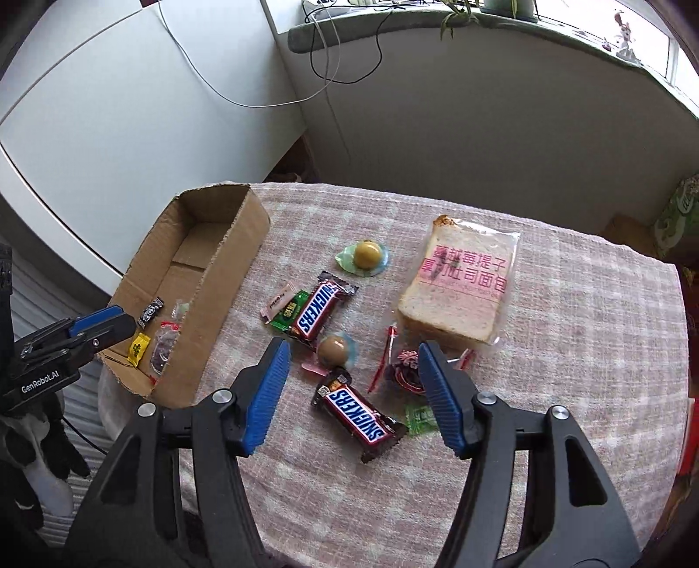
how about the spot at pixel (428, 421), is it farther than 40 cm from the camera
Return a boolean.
False
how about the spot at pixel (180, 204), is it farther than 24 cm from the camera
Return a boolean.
True
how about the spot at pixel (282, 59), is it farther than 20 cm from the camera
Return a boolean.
True
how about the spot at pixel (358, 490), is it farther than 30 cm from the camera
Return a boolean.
False
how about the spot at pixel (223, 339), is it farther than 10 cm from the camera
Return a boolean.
True
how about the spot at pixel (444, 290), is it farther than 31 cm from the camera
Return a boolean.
False
